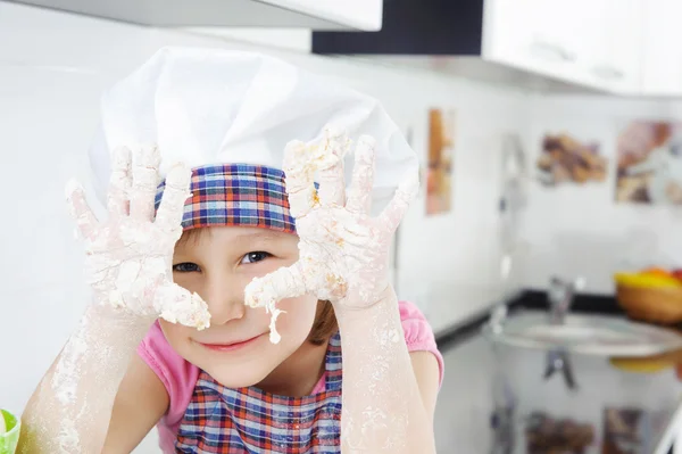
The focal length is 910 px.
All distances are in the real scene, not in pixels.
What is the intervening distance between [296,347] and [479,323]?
173 cm

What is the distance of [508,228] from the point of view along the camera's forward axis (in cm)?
275

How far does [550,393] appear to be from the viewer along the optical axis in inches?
72.9

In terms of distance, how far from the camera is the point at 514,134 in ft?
8.89

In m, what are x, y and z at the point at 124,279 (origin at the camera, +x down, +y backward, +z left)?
(0.04, -0.62, 0.15)

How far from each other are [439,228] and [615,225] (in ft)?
2.82

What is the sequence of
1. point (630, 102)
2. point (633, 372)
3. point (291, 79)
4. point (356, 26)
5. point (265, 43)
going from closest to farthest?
point (291, 79) → point (356, 26) → point (265, 43) → point (633, 372) → point (630, 102)

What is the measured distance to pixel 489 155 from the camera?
250cm

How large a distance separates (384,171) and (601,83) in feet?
4.41

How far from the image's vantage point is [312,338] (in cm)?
93

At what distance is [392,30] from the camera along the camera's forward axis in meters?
1.43

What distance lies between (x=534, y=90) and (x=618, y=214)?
0.46 m

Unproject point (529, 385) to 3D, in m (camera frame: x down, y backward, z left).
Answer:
(0.33, -1.91, -0.40)

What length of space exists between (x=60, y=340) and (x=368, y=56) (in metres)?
0.69

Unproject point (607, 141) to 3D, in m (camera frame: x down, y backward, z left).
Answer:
(-0.26, -2.74, -0.81)

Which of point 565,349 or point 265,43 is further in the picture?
point 565,349

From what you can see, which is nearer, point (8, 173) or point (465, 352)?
point (8, 173)

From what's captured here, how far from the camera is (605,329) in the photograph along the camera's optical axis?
2.48m

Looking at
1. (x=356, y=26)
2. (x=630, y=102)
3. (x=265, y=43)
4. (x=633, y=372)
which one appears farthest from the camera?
(x=630, y=102)

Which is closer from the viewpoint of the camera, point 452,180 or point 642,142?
point 452,180

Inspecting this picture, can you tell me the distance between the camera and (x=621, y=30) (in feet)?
7.10

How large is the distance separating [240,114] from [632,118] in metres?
2.23

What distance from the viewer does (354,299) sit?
0.66 meters
